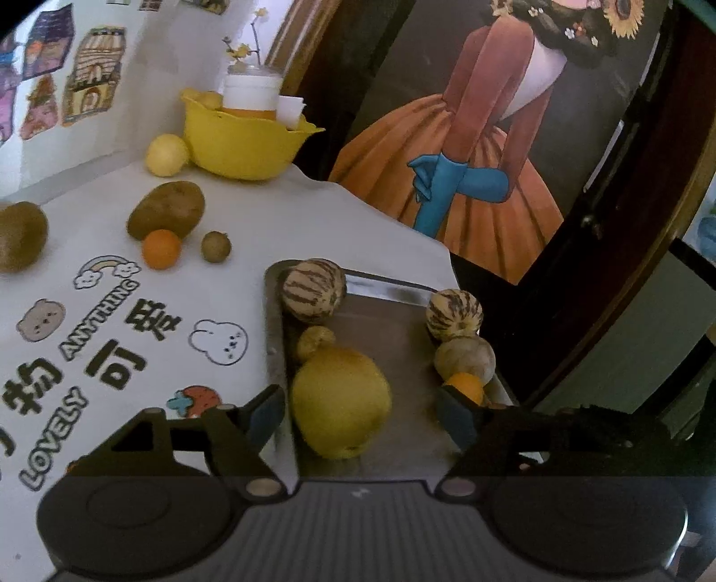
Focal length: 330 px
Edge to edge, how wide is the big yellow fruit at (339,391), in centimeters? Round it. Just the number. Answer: 5
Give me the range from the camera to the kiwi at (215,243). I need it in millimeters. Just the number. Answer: 259
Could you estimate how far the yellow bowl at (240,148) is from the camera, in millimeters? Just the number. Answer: 365
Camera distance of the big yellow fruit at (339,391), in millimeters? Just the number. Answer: 158
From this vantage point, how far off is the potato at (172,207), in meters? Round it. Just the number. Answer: 0.24
